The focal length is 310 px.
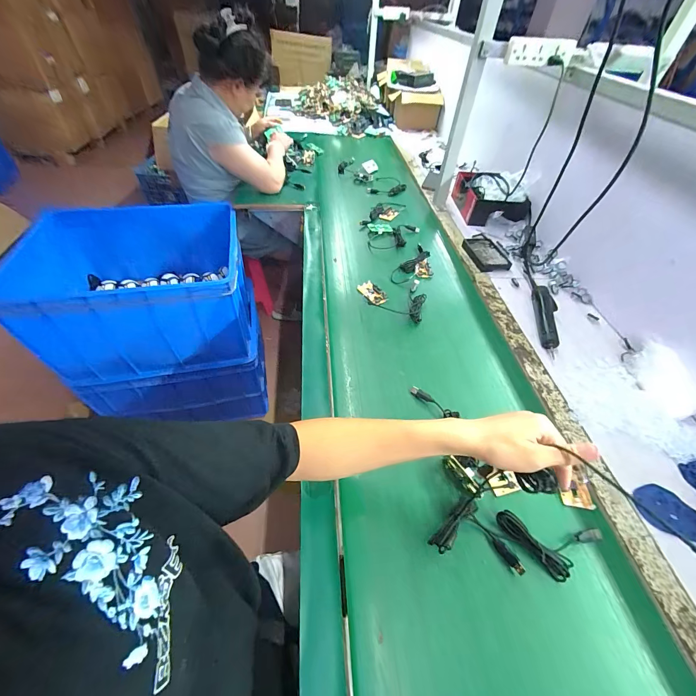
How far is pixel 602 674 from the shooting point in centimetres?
36.8

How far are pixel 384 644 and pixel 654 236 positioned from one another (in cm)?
100.5

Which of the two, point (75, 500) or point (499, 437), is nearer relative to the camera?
point (75, 500)

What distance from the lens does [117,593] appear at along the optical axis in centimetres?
19.4

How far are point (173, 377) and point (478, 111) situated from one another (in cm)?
138.4

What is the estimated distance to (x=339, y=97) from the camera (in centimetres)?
203.5

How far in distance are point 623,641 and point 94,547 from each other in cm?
58.8

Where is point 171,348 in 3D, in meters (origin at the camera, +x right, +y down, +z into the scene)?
(-0.568, 0.001, 1.000)

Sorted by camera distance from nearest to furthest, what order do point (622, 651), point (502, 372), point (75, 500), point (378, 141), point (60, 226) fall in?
point (75, 500) < point (622, 651) < point (502, 372) < point (60, 226) < point (378, 141)

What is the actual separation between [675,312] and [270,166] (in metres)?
1.32

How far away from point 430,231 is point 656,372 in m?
0.73

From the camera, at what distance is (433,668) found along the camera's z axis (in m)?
0.38

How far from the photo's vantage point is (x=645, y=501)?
50.9cm

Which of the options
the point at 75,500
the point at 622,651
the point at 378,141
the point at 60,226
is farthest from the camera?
the point at 378,141

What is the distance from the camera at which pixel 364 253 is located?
3.113 feet

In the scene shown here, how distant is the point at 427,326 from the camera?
28.82 inches

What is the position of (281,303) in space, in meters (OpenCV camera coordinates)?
(-0.387, -0.259, 1.810)

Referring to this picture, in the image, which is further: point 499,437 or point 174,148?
point 174,148

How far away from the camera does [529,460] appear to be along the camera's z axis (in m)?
0.33

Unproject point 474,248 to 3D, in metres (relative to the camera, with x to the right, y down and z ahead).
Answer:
(0.396, -0.310, 0.974)

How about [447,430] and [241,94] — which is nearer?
[447,430]

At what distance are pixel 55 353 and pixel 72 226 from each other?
0.57 metres

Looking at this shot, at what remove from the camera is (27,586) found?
159 millimetres
